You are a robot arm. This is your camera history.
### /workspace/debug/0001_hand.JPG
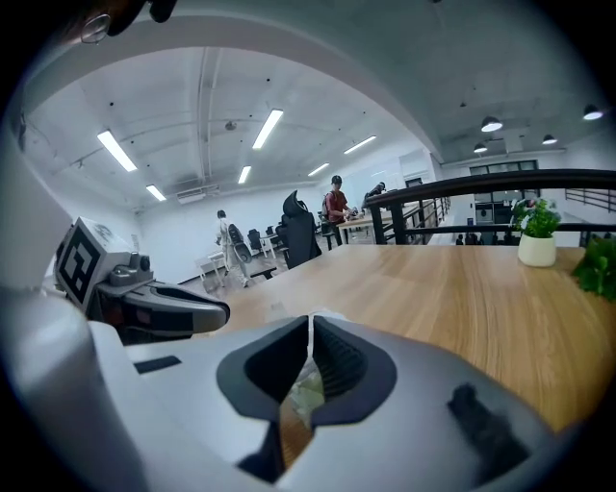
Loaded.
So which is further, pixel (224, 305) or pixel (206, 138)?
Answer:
Pixel (206, 138).
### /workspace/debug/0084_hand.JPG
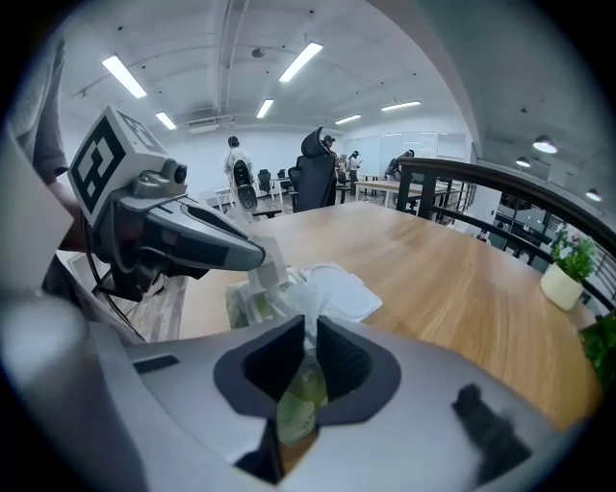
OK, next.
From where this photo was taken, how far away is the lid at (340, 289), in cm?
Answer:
15.9 cm.
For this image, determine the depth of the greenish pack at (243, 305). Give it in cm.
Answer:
12.9 cm.
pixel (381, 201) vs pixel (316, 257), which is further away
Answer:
Pixel (381, 201).
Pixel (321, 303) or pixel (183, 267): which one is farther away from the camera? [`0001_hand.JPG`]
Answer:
Pixel (183, 267).
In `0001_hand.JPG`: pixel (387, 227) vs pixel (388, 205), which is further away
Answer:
Pixel (387, 227).
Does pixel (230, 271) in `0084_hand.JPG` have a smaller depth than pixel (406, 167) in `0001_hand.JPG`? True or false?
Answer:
True.
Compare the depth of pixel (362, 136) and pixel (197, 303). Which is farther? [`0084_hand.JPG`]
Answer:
Pixel (362, 136).
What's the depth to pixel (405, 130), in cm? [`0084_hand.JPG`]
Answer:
351.4 cm.
